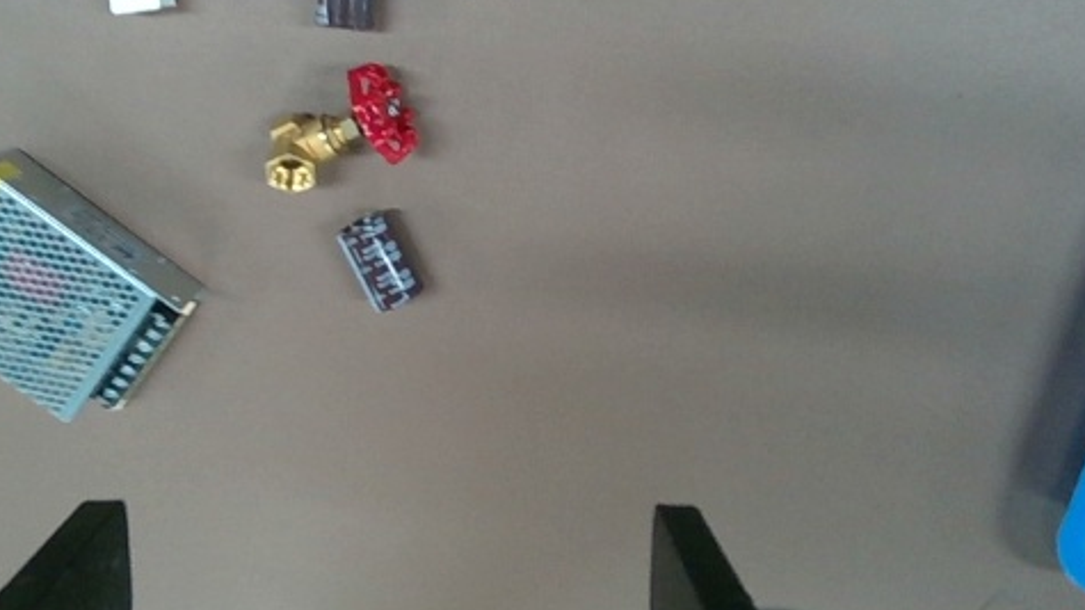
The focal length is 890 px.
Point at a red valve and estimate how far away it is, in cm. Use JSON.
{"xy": [382, 110], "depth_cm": 42.2}
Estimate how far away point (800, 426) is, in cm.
48.9
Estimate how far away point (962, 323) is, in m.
0.47
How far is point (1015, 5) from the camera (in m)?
0.42
